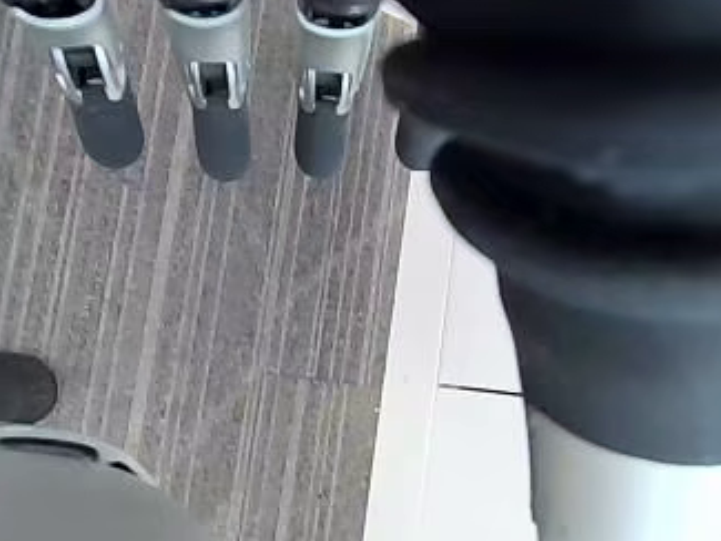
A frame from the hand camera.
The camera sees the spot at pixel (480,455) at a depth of 60 centimeters.
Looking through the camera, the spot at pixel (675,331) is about 6 centimeters away.
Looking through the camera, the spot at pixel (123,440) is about 60 centimeters away.
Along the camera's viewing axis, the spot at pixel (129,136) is 18 centimeters out.
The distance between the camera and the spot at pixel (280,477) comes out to 67 centimeters.
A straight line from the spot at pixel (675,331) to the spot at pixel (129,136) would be 15 centimeters long.
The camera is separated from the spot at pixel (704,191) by 5 centimeters.
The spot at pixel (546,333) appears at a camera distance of 7 centimeters.
